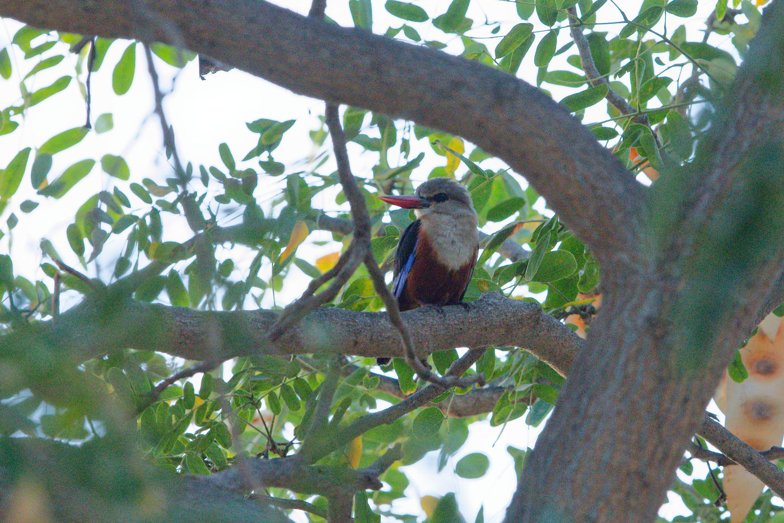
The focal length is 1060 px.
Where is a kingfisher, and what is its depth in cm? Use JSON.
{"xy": [434, 246], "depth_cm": 111.5}
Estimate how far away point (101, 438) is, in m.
0.56
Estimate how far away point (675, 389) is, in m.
0.62
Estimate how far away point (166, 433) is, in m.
0.86
